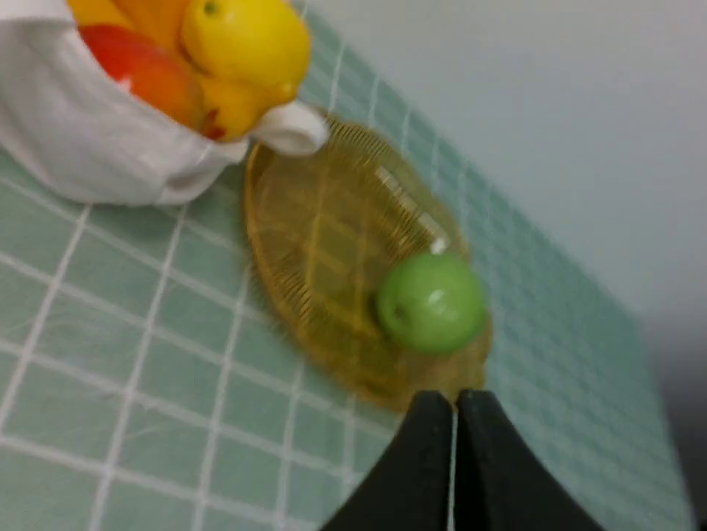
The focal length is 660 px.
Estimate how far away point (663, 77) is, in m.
0.622
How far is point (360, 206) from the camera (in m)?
0.455
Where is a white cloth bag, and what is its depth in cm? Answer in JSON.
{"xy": [80, 140], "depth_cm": 27.2}
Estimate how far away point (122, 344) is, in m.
0.297
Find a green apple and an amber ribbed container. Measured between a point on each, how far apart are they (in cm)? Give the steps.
Green apple: at (431, 302), depth ≈ 39.5 cm
Amber ribbed container: at (316, 244), depth ≈ 40.7 cm
Difference across the image ≈ 7.9 cm
Depth difference = 40.7 − 39.5 = 1.2 cm
Distance = √(difference across the image² + depth difference²) = √(7.9² + 1.2²) = 8.0 cm
